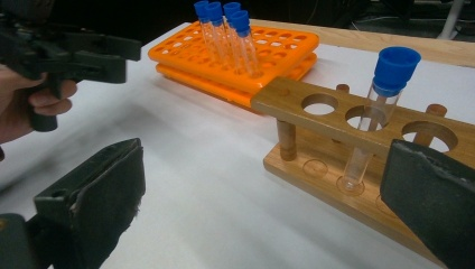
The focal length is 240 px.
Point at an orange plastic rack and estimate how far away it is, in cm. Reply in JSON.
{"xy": [286, 47], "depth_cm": 30.5}
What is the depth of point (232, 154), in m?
0.260
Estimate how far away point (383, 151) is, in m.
0.126
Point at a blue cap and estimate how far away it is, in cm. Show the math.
Pixel: (400, 58)
Edges: (377, 62), (409, 79)
Span in pixels = sqrt((409 - 377)**2 + (79 - 62)**2) = 36 px
True span ~ 1.5 cm
Distance from the camera = focal length * true span / span in pixels = 240 * 1.5 / 36 = 10.0 cm
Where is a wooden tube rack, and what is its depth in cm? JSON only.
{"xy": [309, 142], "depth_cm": 22.7}
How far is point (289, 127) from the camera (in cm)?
18.8
